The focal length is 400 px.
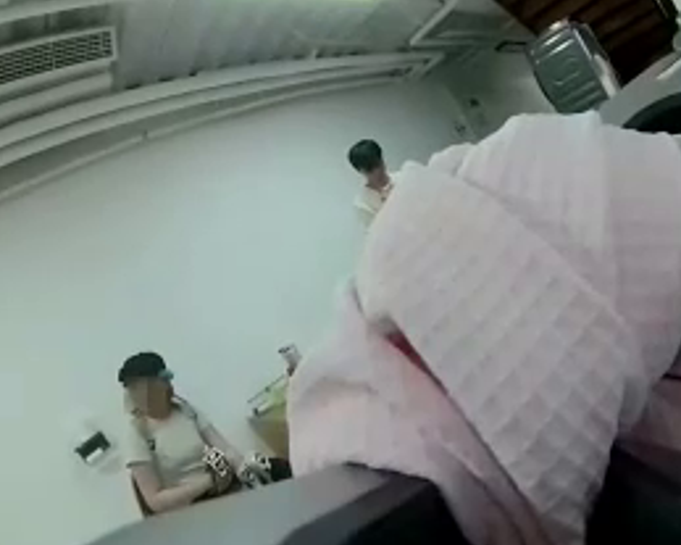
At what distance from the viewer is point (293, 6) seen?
8.862ft

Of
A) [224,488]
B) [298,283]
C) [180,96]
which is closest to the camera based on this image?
[224,488]

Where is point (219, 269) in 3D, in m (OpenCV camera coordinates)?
(-0.782, -0.014, 2.778)

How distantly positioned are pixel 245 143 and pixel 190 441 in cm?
209.0

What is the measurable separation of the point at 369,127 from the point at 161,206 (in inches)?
76.73

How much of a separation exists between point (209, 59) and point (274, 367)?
219.2cm

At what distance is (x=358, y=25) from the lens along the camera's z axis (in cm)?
327.9

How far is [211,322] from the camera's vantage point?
8.744 ft

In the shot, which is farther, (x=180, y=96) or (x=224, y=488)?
(x=180, y=96)

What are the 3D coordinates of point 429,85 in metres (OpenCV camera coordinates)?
(0.910, -2.194, 4.372)

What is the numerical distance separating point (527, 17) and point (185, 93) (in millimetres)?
3183

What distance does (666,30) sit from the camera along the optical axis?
9.203ft

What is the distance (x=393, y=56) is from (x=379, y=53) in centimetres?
12.4

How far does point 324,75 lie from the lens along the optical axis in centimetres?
315.5

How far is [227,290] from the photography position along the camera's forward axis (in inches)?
108.93

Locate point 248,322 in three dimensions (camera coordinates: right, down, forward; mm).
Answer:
(-597, 318, 2768)

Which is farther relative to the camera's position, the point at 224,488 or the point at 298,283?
the point at 298,283

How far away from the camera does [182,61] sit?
2.79 metres

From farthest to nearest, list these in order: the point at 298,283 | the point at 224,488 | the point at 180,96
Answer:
the point at 298,283, the point at 180,96, the point at 224,488

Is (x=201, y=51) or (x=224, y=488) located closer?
(x=224, y=488)

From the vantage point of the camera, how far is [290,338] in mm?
2861

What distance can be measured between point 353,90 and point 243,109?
3.928 feet

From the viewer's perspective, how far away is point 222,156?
9.775 ft
